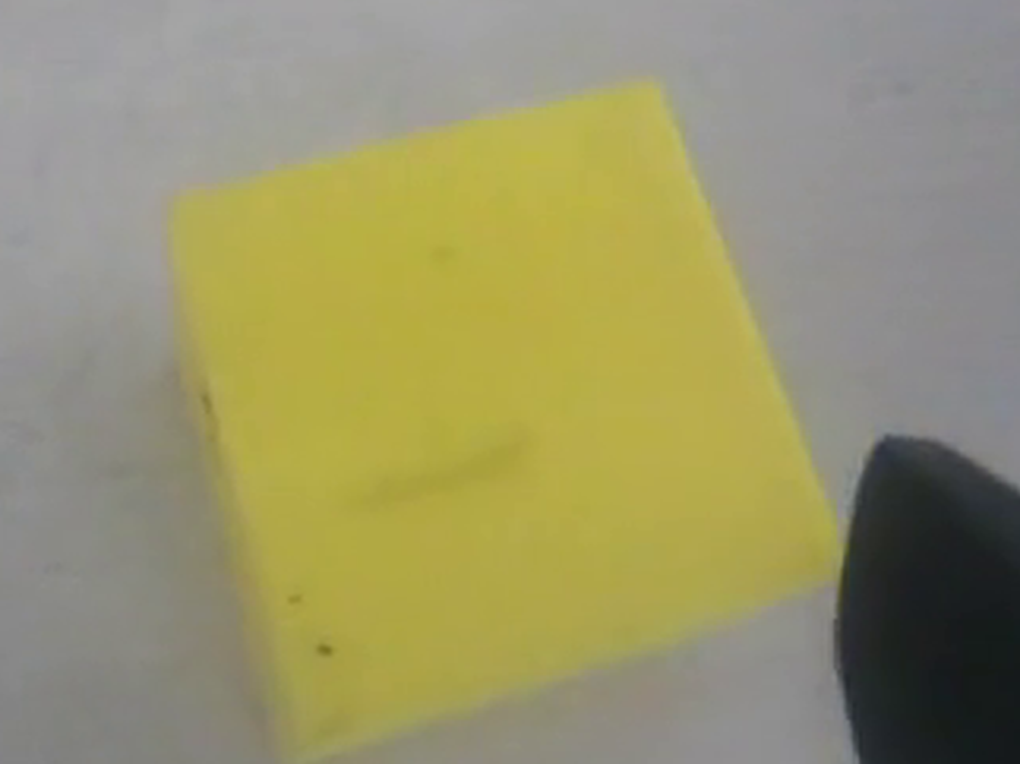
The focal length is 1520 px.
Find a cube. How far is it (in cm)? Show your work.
Position in the image: (510, 456)
Edges: (220, 485), (756, 327)
Span in the image = sqrt((756 - 220)**2 + (485 - 327)**2) = 559 px
Actual span ~ 6.2 cm
Depth = focal length * actual span / span in the image = 1520 * 6.2 / 559 = 16.9 cm
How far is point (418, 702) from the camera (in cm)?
15.3
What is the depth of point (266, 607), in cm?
15.7
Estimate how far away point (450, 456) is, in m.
0.16
